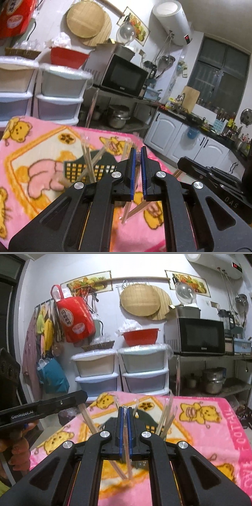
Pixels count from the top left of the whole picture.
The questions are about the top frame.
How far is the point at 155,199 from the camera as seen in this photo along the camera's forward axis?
0.064m

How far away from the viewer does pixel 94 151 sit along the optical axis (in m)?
0.272

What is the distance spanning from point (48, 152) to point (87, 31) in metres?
0.967

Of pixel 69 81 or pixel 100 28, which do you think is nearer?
pixel 69 81

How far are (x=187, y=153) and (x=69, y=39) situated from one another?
1.908m

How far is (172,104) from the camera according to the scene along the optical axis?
79.18 inches

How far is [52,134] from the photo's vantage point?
500 mm

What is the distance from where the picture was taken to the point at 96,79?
84.2 cm

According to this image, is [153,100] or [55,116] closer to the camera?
[55,116]

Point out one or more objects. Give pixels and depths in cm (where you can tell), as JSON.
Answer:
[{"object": "round white water heater", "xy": [170, 21]}, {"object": "black holder", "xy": [102, 166], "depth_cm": 29.8}, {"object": "kitchen window", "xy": [221, 77]}, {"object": "white cupboards", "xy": [177, 133], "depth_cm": 161.9}]

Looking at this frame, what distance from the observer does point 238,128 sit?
1408 mm

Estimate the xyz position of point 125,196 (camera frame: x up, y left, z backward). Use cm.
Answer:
(-4.3, 0.1, -6.5)

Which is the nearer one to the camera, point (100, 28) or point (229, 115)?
point (100, 28)

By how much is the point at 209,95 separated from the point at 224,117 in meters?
0.535

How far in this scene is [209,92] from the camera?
1856mm

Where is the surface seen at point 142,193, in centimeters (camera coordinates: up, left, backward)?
(-24.7, -5.5, -38.6)

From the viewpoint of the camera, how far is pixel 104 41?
0.930 m

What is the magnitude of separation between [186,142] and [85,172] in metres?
1.605
